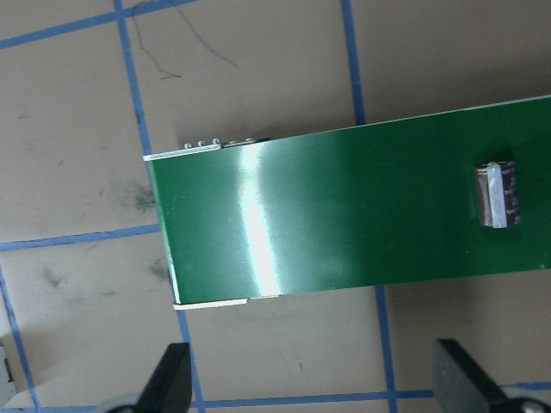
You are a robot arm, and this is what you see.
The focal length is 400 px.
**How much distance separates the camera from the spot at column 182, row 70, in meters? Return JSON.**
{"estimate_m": 0.44}

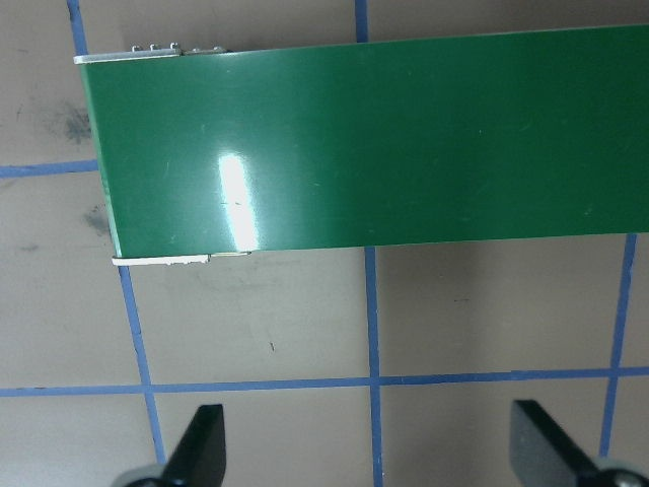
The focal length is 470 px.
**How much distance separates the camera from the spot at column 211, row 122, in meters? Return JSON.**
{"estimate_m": 0.35}

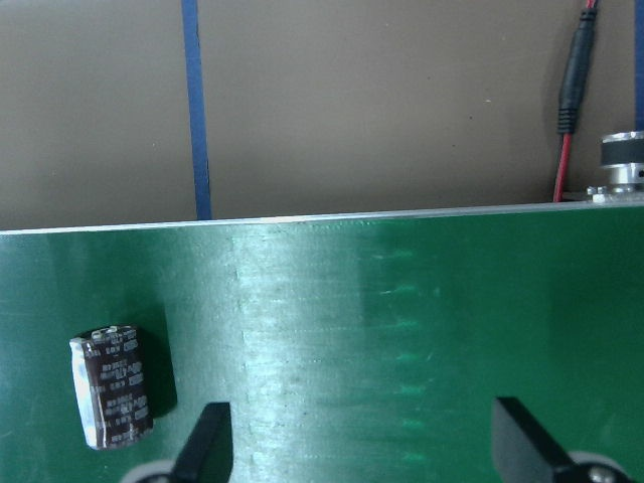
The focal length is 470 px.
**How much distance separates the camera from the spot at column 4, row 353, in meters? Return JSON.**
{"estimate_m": 0.25}

